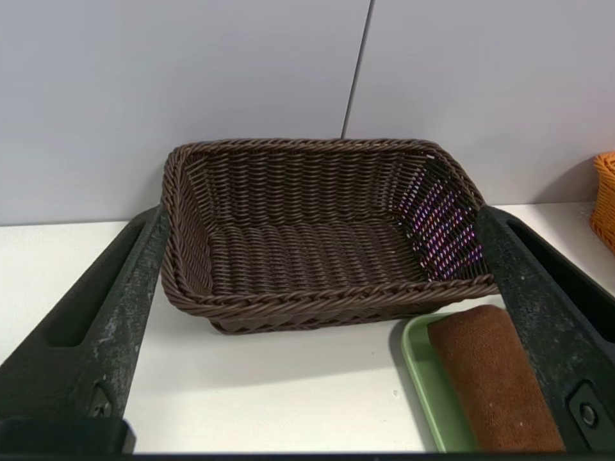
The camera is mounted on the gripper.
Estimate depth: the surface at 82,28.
31.7cm

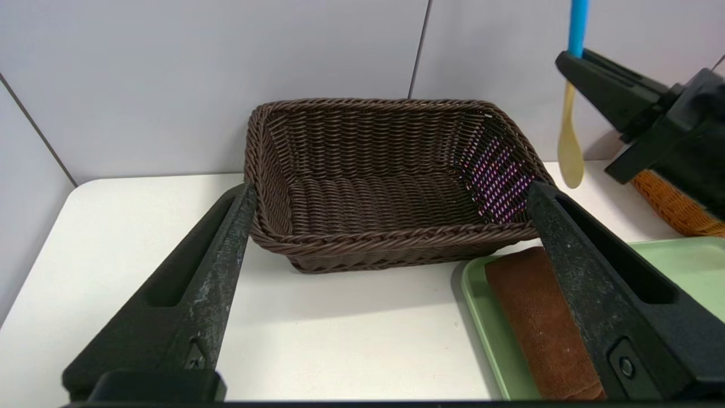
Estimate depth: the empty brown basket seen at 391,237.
30.8cm

